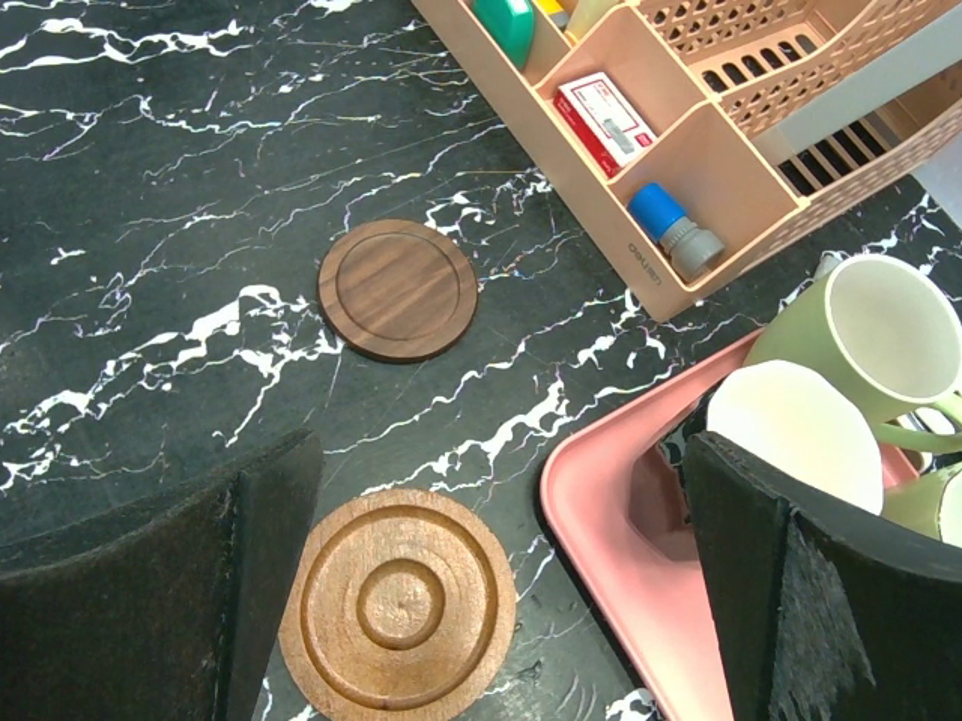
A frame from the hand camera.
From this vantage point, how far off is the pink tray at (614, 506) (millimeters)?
354 millimeters
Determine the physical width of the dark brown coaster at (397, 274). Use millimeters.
87 millimeters
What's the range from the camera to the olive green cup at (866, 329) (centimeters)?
34.7 centimeters
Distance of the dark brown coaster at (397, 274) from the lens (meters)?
0.372 meters
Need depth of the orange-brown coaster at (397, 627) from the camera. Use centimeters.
30.3 centimeters
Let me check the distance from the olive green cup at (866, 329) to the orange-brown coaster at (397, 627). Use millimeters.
284 millimeters
